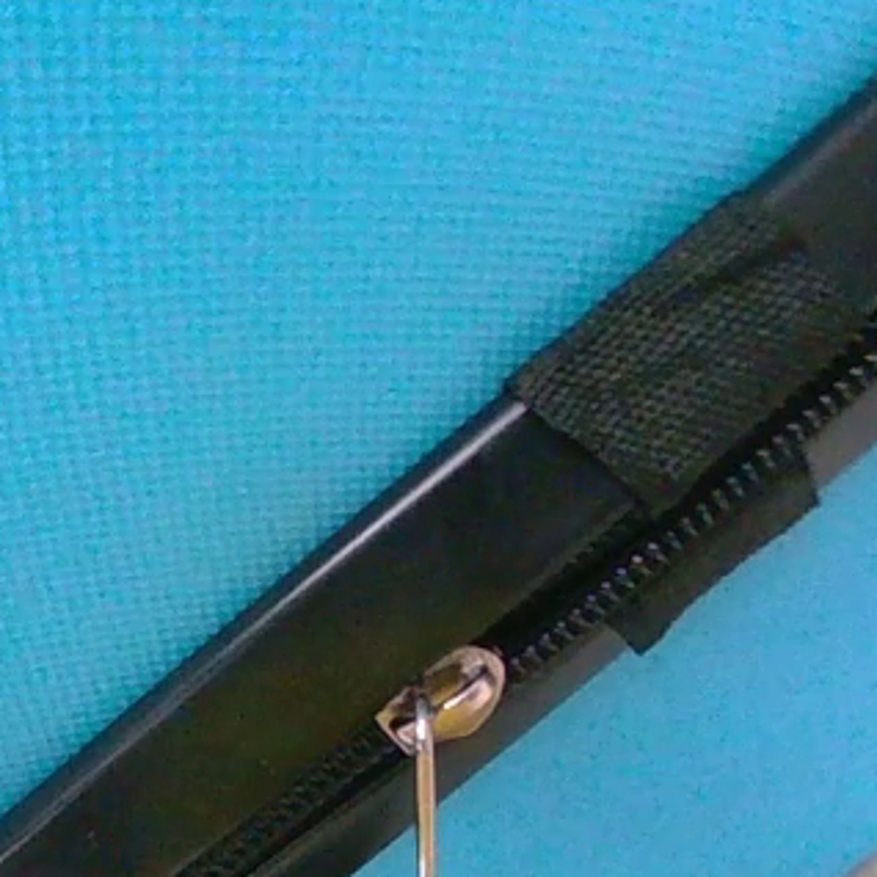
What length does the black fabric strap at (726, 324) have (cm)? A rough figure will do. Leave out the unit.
2
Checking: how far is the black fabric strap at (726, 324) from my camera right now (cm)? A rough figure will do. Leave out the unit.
9
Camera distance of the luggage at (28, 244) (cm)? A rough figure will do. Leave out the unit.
7
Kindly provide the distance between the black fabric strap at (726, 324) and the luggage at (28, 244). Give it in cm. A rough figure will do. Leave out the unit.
5
